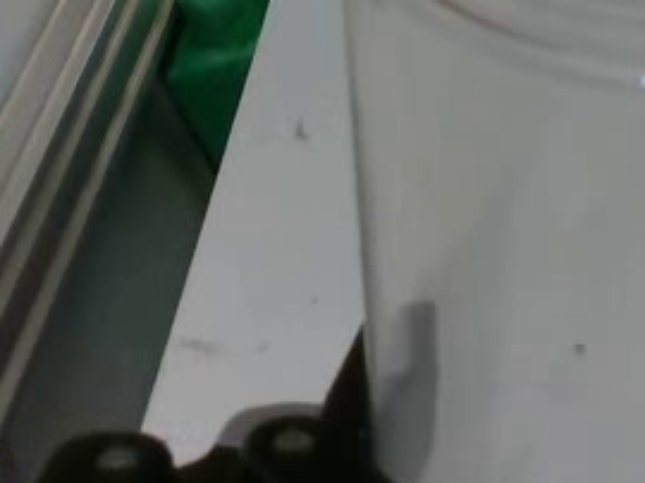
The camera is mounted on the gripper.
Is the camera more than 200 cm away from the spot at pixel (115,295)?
no

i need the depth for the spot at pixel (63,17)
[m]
0.871 m

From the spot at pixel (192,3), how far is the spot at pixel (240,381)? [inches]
16.6 in

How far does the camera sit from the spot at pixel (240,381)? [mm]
554 mm

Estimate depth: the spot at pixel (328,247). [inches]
23.3 in

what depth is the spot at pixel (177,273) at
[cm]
103.8 cm

